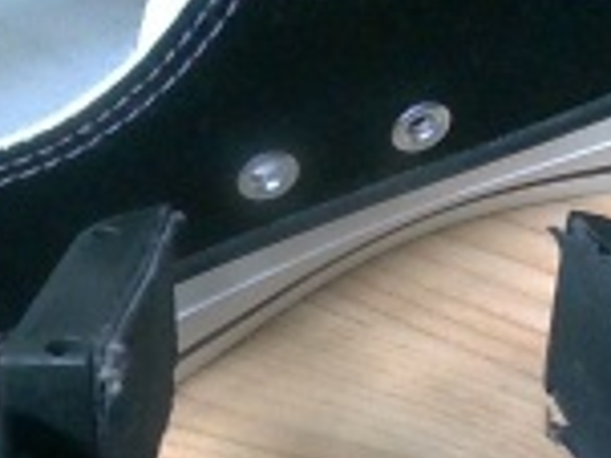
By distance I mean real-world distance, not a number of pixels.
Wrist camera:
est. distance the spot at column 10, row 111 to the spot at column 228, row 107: 6.0 centimetres
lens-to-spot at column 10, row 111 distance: 15.1 centimetres
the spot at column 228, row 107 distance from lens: 10.9 centimetres
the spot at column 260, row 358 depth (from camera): 15.2 centimetres
